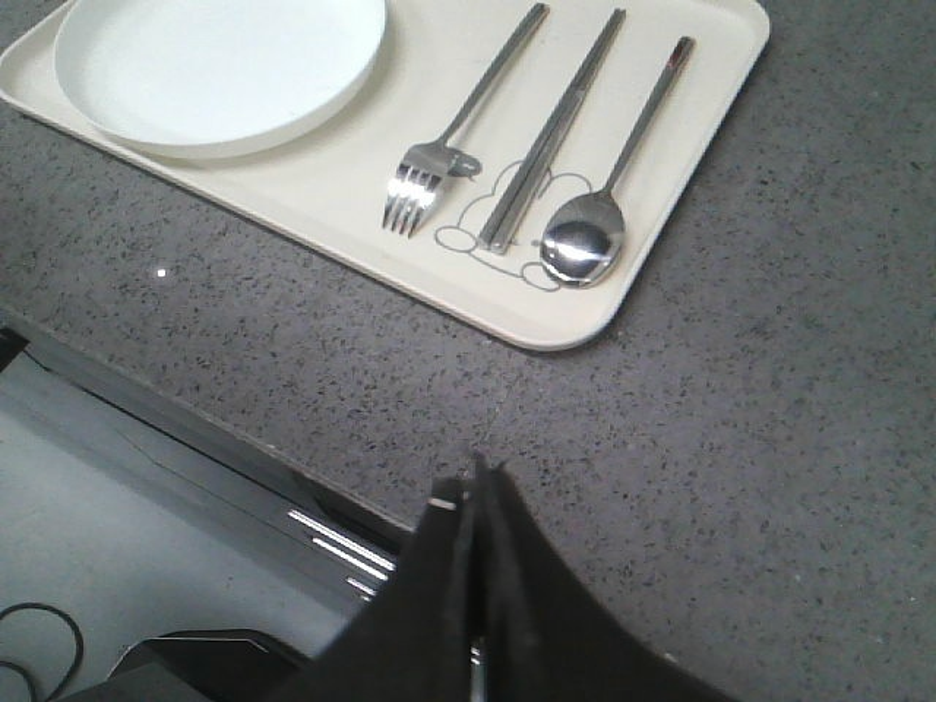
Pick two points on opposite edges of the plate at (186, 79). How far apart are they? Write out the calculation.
Actual size ≈ 16.7 cm
Edges: (57, 78), (364, 78)
Size in the image = 364 − 57 = 307 px
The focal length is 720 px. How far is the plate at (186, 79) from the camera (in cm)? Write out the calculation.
Depth = focal length × actual size / size in the image = 720 × 16.7 / 307 = 39.2 cm
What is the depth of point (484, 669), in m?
0.097
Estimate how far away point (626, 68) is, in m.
0.401
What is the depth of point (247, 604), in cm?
116.7
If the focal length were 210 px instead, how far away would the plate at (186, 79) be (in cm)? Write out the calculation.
Depth = focal length × actual size / size in the image = 210 × 16.7 / 307 = 11.4 cm
